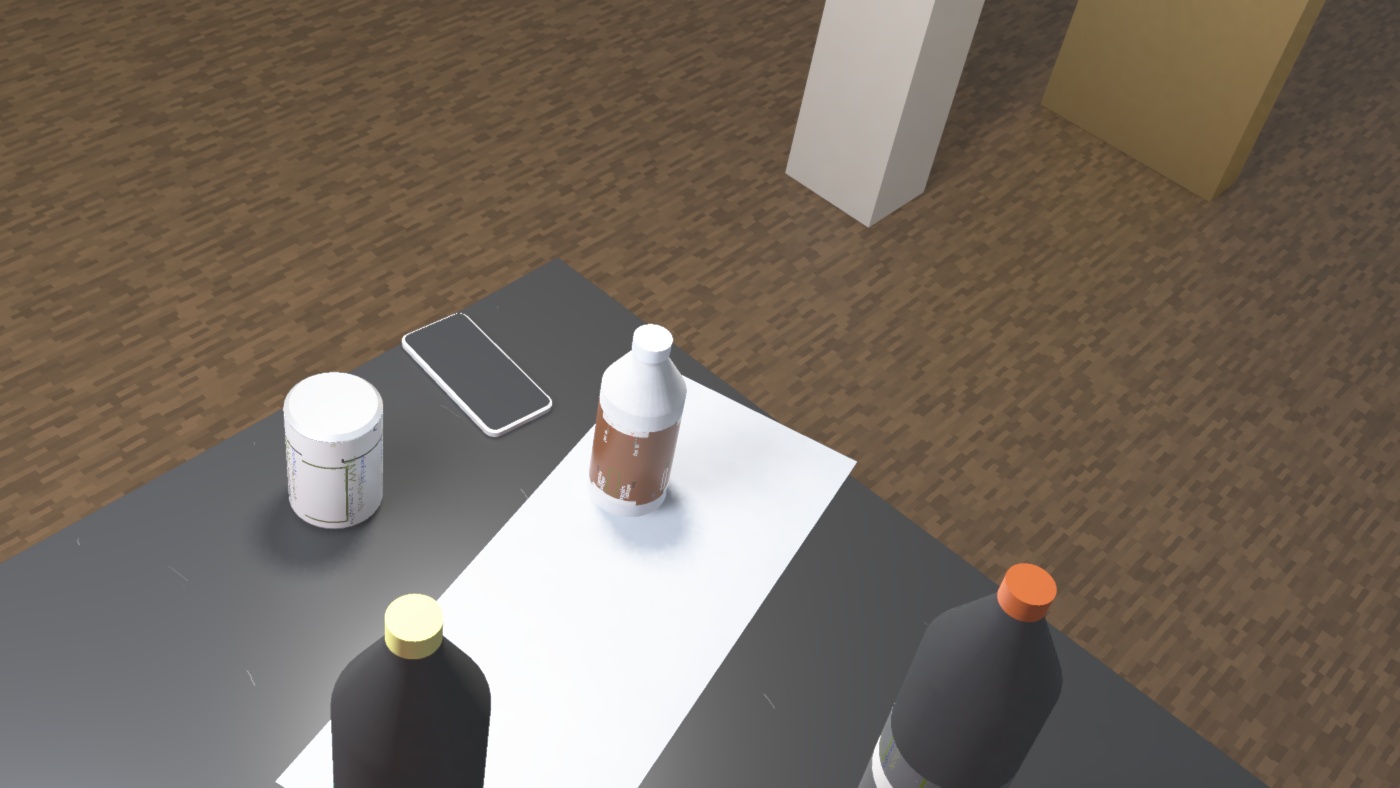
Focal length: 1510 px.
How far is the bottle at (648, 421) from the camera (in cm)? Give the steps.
Real span ≈ 6.6 cm
Edges: (597, 413), (679, 427)
Span in pixels = √((679 − 597)² + (427 − 413)²) = 83 px
Depth = focal length × real span ÷ span in pixels = 1510 × 6.6 ÷ 83 = 120.1 cm
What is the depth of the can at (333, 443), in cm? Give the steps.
Real span ≈ 12.6 cm
Edges: (333, 372), (333, 528)
Span in pixels = 528 − 372 = 156 px
Depth = focal length × real span ÷ span in pixels = 1510 × 12.6 ÷ 156 = 122.0 cm
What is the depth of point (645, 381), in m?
1.169
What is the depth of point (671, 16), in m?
3.006
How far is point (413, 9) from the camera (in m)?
2.882
